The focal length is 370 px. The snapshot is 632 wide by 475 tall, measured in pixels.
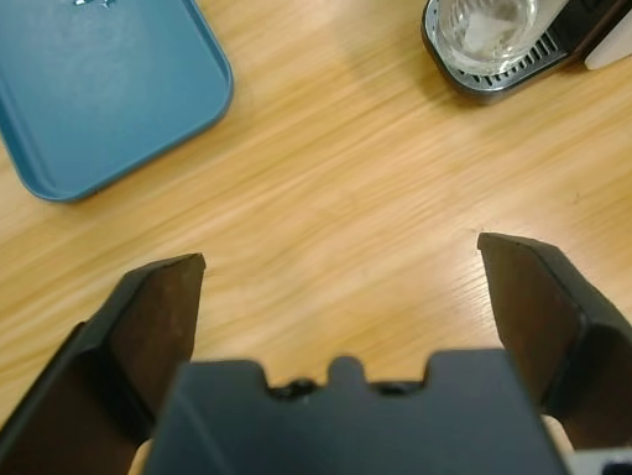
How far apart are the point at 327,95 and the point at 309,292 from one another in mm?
143

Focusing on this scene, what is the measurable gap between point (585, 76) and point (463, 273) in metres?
0.168

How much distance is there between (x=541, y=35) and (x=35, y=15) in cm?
36.6

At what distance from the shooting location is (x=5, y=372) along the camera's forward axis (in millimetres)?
269

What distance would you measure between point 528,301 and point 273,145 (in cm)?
22.3

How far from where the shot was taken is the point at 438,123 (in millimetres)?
269

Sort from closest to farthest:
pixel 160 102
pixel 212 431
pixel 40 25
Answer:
pixel 212 431
pixel 160 102
pixel 40 25

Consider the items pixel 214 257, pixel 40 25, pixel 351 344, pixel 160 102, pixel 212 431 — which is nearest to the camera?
pixel 212 431

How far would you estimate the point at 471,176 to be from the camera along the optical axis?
0.260 meters

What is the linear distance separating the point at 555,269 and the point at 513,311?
0.018 metres

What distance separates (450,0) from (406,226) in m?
0.131

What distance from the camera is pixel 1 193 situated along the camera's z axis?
0.292 m

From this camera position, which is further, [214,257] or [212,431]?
[214,257]

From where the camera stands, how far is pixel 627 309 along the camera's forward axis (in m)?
0.232

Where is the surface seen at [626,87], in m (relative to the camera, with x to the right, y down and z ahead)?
(0.222, -0.108, 0.259)

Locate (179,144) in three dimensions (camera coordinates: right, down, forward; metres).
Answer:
(-0.097, -0.066, 0.282)

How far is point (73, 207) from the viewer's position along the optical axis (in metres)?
0.285

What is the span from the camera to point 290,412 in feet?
0.158

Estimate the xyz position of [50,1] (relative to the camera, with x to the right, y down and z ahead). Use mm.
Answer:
(-206, -182, 314)

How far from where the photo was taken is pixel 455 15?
0.703ft

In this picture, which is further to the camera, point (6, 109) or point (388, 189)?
point (6, 109)

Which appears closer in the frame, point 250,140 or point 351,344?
point 351,344

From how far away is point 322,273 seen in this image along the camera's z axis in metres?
0.259
